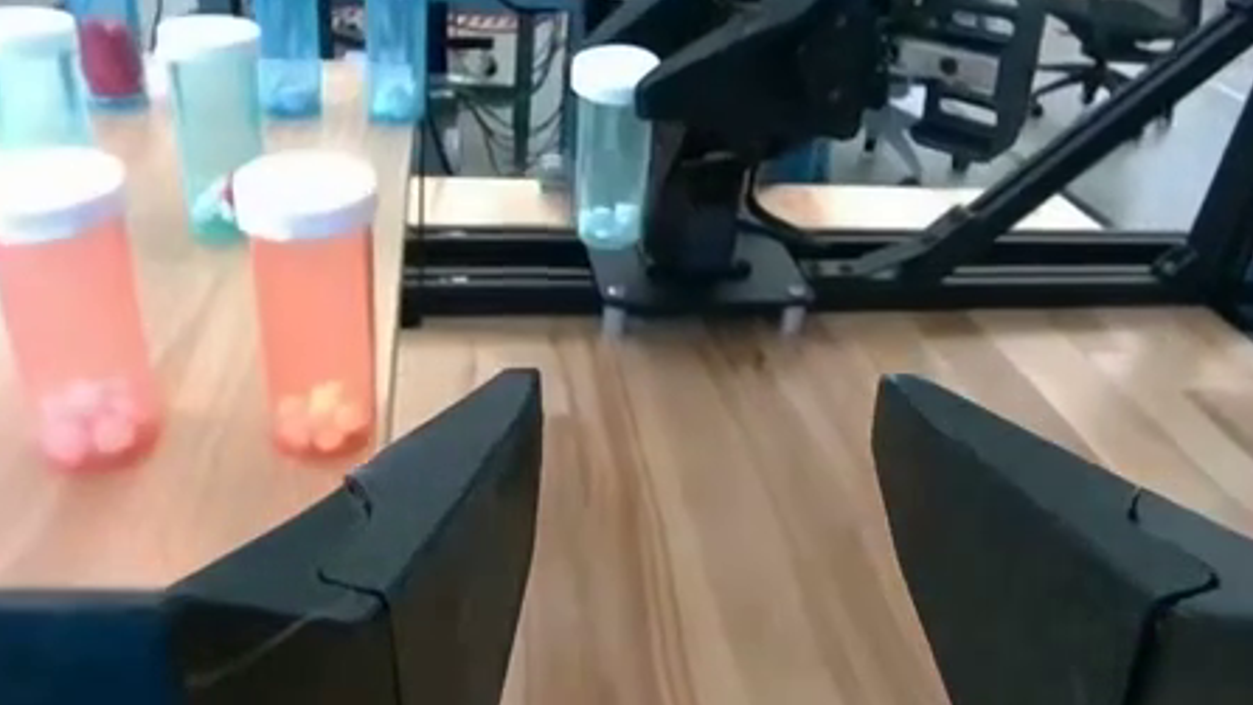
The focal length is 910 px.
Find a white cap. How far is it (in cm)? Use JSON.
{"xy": [304, 192], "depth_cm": 16.9}
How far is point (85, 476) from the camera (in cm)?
18.2
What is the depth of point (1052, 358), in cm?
53.8
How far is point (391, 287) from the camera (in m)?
0.257
